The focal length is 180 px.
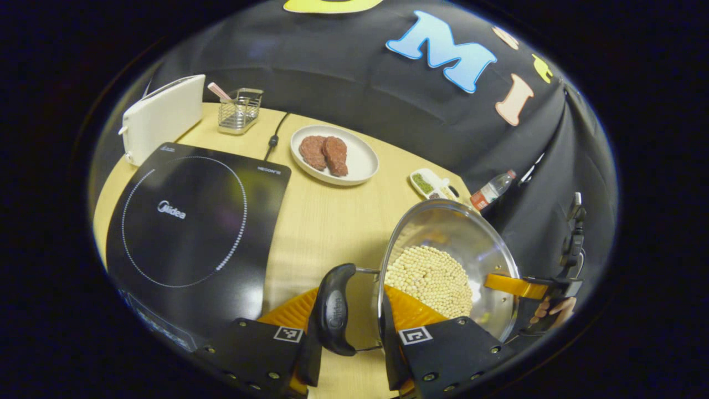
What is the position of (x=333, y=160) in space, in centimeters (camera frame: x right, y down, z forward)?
(-4.5, -10.4, 36.1)

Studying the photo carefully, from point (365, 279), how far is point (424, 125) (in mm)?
615

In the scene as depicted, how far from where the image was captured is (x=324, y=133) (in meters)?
0.438

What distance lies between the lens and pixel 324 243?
261mm

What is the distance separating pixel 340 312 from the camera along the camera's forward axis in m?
0.083

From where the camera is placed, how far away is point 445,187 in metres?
0.548

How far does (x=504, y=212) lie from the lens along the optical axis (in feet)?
2.514

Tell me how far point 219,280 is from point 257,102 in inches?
17.69

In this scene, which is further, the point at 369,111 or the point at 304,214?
the point at 369,111

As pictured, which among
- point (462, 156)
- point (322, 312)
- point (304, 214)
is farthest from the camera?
point (462, 156)

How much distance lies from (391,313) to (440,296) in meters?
0.157

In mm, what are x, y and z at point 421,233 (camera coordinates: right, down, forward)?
(93, 47, 228)

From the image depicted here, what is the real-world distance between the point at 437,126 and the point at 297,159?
0.550 metres

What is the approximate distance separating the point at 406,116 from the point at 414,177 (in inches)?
10.56

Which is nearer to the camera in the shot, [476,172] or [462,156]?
[462,156]

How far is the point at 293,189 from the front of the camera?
0.302 meters

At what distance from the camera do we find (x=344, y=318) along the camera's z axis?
0.267 ft

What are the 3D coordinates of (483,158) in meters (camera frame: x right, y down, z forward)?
(0.651, -0.260, 0.687)

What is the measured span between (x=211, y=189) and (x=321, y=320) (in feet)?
0.718

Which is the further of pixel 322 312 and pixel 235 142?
pixel 235 142

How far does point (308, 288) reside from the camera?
0.674 ft

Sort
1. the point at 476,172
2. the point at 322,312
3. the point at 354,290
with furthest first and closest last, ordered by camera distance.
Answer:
the point at 476,172 → the point at 354,290 → the point at 322,312

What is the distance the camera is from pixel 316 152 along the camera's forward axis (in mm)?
373
